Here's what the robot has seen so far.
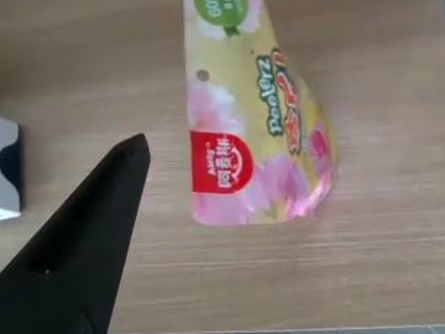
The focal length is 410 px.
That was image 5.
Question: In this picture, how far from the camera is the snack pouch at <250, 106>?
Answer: 23.7 cm

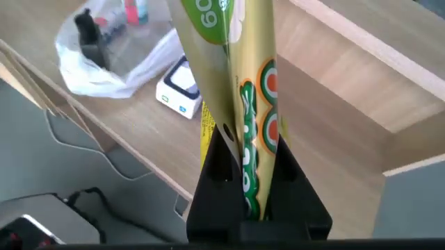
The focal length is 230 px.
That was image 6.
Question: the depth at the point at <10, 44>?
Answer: 49.2 cm

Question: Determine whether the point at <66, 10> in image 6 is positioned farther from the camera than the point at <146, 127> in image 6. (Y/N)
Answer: Y

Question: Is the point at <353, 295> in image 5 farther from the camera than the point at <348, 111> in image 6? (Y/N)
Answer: N

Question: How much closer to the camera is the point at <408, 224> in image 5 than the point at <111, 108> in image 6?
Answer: 12.5 cm

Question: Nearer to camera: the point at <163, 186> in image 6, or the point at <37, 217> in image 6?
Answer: the point at <37, 217> in image 6

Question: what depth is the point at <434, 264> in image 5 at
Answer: 34.5 cm

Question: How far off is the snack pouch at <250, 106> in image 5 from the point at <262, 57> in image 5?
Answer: 4.0 cm

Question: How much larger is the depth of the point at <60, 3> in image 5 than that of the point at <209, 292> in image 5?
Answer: 12.2 cm

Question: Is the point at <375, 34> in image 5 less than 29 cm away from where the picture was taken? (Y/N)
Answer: N

